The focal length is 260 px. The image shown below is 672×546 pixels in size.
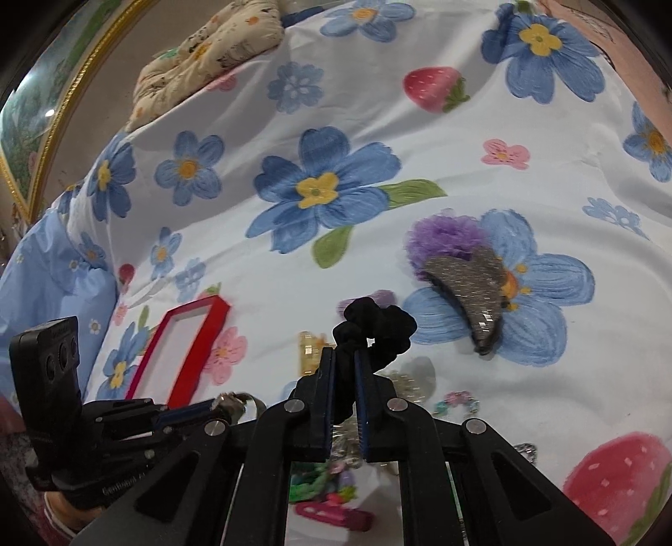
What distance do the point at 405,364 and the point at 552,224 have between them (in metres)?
0.20

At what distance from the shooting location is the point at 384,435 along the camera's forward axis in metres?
0.07

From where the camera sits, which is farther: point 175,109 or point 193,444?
point 175,109

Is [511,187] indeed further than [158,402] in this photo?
No

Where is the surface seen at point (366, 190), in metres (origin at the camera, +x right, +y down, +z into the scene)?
(0.036, -0.143, 0.363)

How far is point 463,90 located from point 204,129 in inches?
19.36

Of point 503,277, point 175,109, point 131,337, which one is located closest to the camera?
point 503,277

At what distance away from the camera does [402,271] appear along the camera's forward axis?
251 mm

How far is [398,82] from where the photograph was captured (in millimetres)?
341

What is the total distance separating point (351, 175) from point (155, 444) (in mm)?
424

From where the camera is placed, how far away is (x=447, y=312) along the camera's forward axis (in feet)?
0.65

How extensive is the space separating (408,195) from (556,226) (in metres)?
0.19

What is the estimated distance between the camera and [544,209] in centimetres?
20.5

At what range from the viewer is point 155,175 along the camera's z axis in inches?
16.80

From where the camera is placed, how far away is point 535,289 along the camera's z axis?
168 mm

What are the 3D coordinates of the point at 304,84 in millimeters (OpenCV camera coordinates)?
(-68, -372, 362)

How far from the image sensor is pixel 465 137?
1.083 feet

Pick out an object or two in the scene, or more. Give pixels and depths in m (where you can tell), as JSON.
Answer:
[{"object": "black scrunchie", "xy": [374, 326], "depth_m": 0.134}, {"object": "purple scrunchie", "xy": [441, 235], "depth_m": 0.219}, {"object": "cream pillow", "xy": [210, 51]}]
